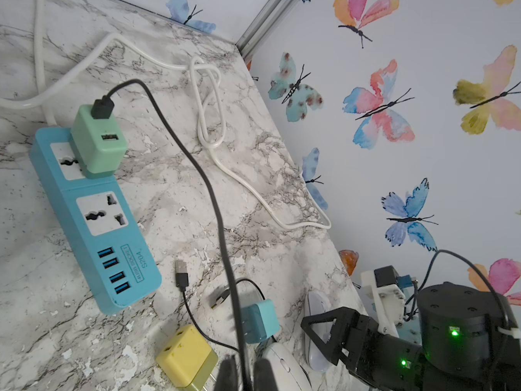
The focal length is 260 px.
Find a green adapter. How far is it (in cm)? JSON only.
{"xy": [99, 143], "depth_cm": 20.4}
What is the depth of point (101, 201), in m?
0.234
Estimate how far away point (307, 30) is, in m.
0.576
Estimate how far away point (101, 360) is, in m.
0.218
